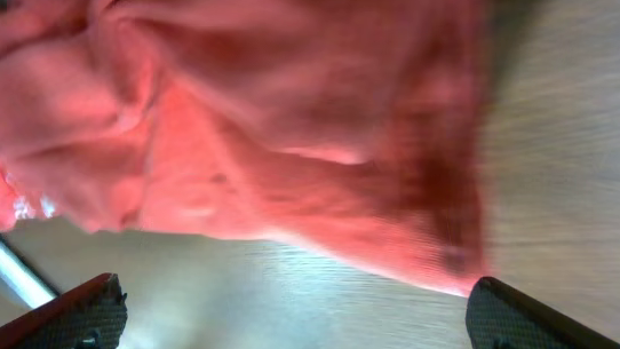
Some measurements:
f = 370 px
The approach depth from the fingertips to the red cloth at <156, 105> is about 8.3 cm.
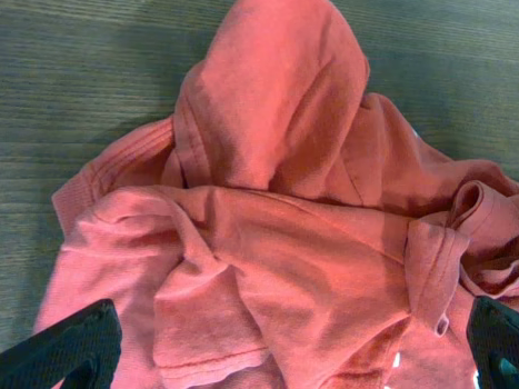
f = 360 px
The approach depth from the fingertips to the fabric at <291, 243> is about 8.0 cm.
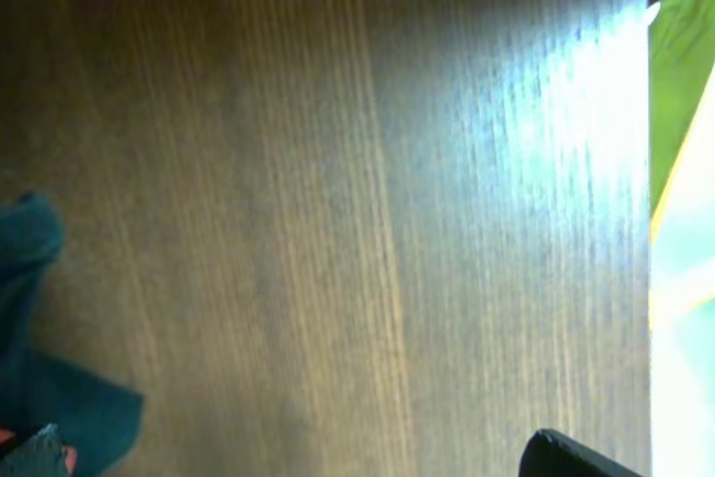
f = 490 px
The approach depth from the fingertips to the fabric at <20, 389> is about 7.7 cm.
